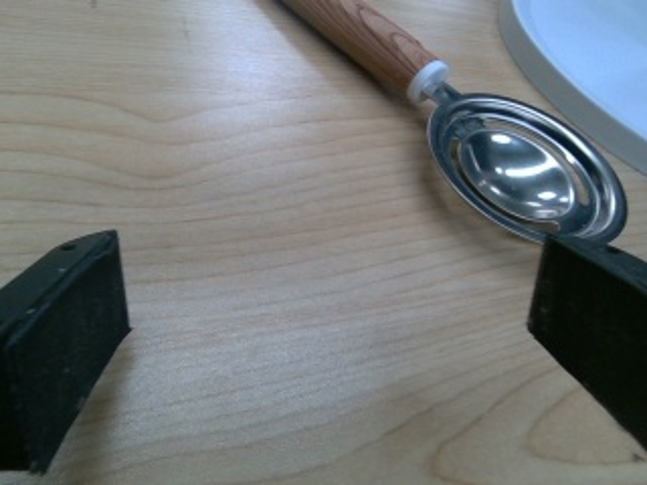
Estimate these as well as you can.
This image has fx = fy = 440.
Going straight from the wooden-handled metal egg separator located at (528, 182) to the spot at (447, 100) covers 4.2cm.
Going straight from the spot at (492, 104) to the spot at (633, 132) covers 7.0cm.
Going straight from the spot at (358, 318) to the spot at (85, 376) covers 7.1cm.
Going straight from the spot at (69, 257) to the spot at (304, 51) covers 14.5cm.
Comparing the spot at (447, 100) and the spot at (633, 132), the more distant object is the spot at (633, 132).
Of the wooden-handled metal egg separator located at (528, 182) and the spot at (85, 376), the one with the larger depth is the wooden-handled metal egg separator located at (528, 182).
